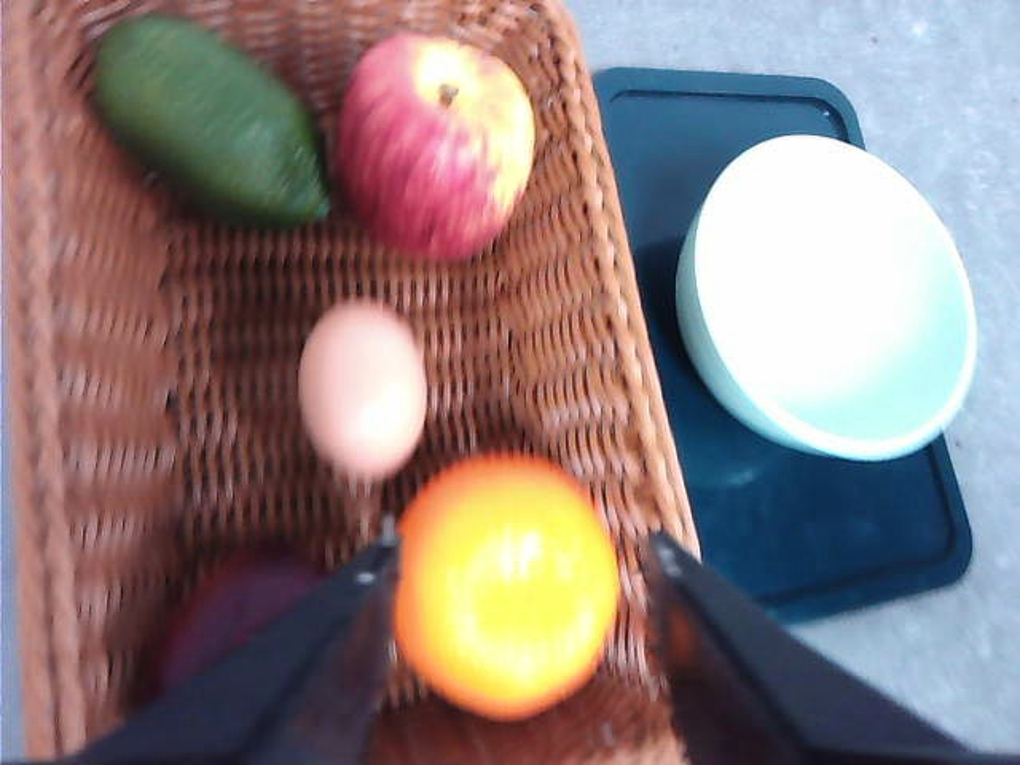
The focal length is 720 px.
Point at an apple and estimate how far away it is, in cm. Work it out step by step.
Location: (437, 120)
Edges: (406, 251), (461, 43)
Size in pixels = sqrt((461 - 406)^2 + (251 - 43)^2) = 215 px
Real size ≈ 7.5 cm
Distance = focal length * real size / size in pixels = 720 * 7.5 / 215 = 25.1 cm
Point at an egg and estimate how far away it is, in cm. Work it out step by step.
Location: (362, 391)
Edges: (362, 302), (362, 478)
Size in pixels = 478 - 302 = 176 px
Real size ≈ 6.1 cm
Distance = focal length * real size / size in pixels = 720 * 6.1 / 176 = 25.0 cm
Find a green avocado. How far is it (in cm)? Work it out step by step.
Location: (211, 120)
Edges: (170, 182), (258, 67)
Size in pixels = sqrt((258 - 170)^2 + (182 - 67)^2) = 145 px
Real size ≈ 4.9 cm
Distance = focal length * real size / size in pixels = 720 * 4.9 / 145 = 24.3 cm
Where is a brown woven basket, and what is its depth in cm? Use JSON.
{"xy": [161, 319], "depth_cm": 25.9}
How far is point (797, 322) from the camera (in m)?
0.358
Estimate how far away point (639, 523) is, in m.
0.256
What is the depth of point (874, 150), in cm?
41.4
